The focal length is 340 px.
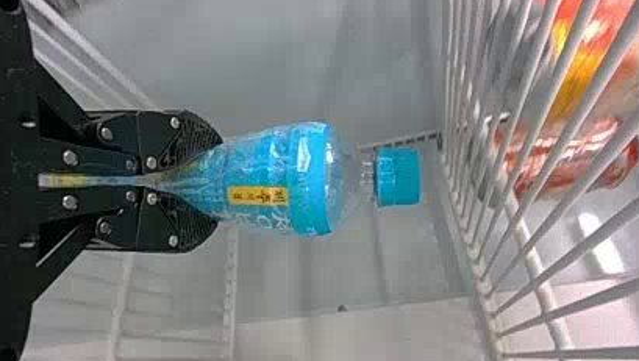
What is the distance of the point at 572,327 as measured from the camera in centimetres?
31.4

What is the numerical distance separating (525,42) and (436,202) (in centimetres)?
29.9

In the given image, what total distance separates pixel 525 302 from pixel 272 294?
11.12 inches

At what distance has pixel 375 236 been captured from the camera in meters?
0.42

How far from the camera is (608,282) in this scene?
0.33 meters

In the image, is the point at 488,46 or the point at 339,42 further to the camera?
the point at 339,42

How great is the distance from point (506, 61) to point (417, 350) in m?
0.30

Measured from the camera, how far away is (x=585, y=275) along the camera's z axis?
34.7 centimetres

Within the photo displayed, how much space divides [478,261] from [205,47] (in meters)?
0.32

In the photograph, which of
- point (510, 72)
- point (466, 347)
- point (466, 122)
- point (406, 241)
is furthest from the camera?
point (406, 241)

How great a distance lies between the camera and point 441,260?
1.293ft

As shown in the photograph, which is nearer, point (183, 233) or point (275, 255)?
point (183, 233)

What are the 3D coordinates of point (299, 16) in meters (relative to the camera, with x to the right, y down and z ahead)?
(-0.016, -0.131, 0.270)

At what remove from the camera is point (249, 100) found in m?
0.35

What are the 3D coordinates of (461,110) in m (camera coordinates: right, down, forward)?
(0.116, -0.057, 0.274)

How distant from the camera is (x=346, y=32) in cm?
28.5

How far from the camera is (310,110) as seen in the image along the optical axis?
0.37 meters
